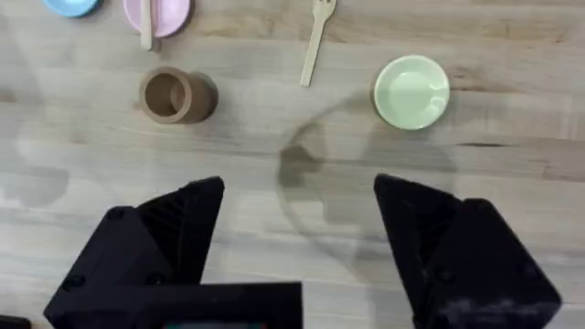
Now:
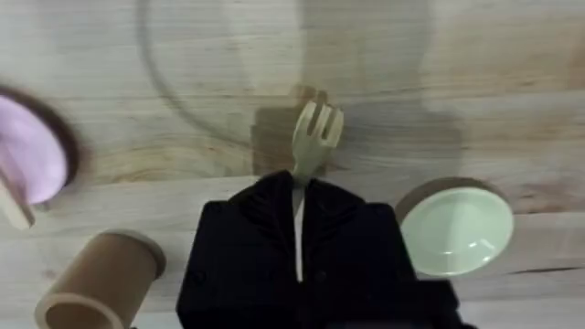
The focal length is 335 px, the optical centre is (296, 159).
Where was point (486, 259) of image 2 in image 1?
[434, 117]
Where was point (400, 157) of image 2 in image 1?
[378, 37]
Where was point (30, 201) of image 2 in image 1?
[156, 35]
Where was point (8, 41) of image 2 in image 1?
out of view
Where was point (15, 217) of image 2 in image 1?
[146, 40]
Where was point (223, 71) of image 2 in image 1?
out of view
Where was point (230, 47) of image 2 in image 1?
out of view
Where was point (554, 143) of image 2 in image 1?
[470, 38]
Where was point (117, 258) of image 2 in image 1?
[194, 76]
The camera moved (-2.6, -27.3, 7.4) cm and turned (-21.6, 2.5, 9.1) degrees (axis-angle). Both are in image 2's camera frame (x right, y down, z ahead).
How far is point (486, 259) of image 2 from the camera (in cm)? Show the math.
Same point in image 1: (434, 117)
Lens distortion: small
With the camera's turn undone = (434, 117) rotated by (21.6, -2.5, -9.1) degrees = (415, -47)
Disparity in y = -47 - 259 = -306 px
Pixels from centre = -47 - 159 = -206 px
Depth = (focal length * move down - pixels from centre * move ahead) / disparity = (335 * (-27.3) - (-206) * 7.4) / (-306) = (-9145.5 - (-1524.4)) / (-306) = -7621.1 / (-306) = 24.9 cm
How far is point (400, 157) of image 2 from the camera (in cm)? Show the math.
Same point in image 1: (378, 37)
Lens distortion: small
With the camera's turn undone = (378, 37) rotated by (21.6, -2.5, -9.1) degrees = (345, -151)
Disparity in y = -151 - 157 = -308 px
Pixels from centre = -151 - 159 = -310 px
Depth = (focal length * move down - pixels from centre * move ahead) / disparity = (335 * (-27.3) - (-310) * 7.4) / (-308) = (-9145.5 - (-2294)) / (-308) = -6851.5 / (-308) = 22.2 cm
